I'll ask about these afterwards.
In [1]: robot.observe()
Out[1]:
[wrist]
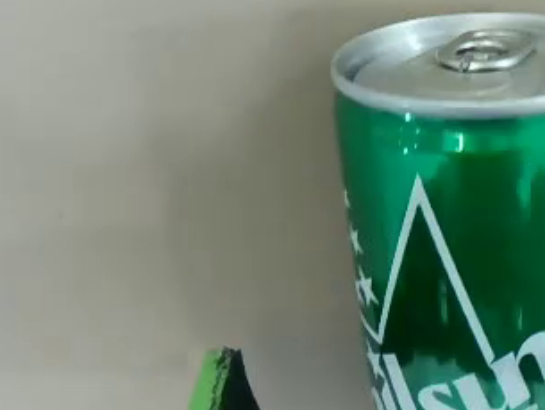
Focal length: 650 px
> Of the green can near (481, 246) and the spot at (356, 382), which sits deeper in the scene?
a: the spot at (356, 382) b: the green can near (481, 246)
a
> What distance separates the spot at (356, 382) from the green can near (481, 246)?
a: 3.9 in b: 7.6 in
a
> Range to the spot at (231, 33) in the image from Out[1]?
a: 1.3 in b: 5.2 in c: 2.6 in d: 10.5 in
b
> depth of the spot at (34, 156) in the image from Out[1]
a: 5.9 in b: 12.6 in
a
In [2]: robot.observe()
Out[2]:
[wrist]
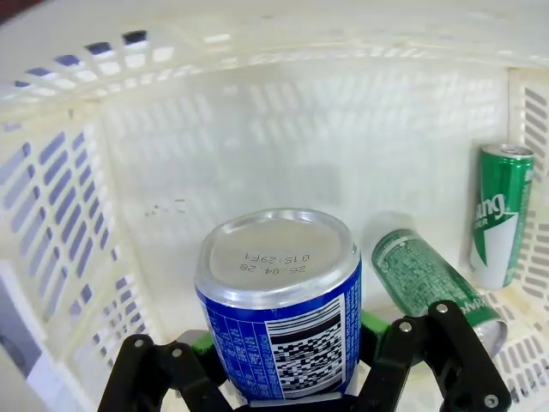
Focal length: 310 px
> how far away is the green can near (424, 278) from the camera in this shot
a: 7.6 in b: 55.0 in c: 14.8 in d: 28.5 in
a
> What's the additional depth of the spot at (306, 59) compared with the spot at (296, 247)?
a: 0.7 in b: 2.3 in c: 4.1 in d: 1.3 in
c
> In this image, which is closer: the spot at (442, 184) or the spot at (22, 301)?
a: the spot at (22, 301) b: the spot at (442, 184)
a
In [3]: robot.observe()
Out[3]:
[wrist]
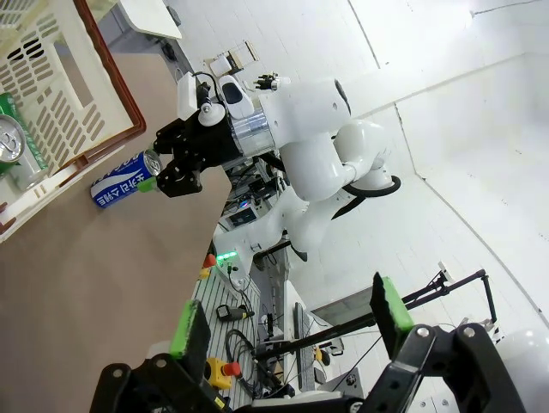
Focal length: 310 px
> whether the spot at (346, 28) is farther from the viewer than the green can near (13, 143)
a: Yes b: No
a
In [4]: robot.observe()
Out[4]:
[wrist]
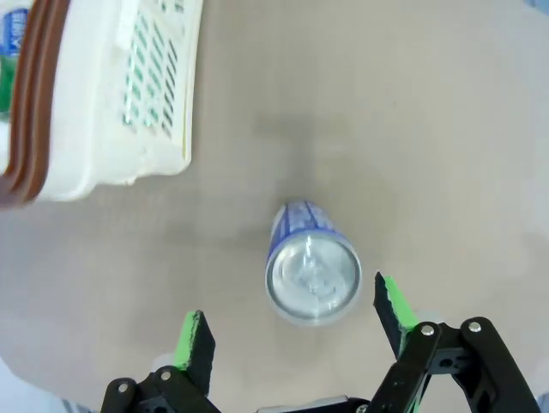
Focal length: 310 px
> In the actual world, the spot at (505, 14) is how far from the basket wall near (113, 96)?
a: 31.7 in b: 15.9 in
b
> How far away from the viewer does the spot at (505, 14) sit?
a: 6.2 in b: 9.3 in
b
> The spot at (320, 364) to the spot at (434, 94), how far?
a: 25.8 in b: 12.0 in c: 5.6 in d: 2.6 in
b
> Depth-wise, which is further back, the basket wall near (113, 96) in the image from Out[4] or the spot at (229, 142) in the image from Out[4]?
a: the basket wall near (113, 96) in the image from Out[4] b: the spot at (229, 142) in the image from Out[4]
b
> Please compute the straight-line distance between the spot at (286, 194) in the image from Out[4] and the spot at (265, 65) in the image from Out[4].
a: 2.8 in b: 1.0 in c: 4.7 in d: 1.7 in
c
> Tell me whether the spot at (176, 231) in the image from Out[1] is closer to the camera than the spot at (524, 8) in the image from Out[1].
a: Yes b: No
b
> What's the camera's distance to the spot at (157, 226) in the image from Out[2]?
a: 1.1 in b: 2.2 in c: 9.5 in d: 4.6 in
c
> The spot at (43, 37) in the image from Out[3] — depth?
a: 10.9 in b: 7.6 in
a
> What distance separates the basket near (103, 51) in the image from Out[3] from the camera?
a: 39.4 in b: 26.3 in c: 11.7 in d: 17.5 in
c
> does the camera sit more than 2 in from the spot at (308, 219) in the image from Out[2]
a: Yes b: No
a
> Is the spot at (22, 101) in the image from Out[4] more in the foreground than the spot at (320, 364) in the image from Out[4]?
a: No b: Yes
b
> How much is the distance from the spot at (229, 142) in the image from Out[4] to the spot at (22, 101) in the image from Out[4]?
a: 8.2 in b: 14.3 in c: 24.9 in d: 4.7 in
a
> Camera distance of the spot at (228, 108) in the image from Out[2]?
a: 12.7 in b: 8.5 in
b
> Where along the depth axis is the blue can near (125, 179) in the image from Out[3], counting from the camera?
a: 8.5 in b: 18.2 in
b
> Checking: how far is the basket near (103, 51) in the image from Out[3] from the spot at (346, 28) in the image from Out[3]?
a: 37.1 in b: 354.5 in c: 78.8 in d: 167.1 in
d
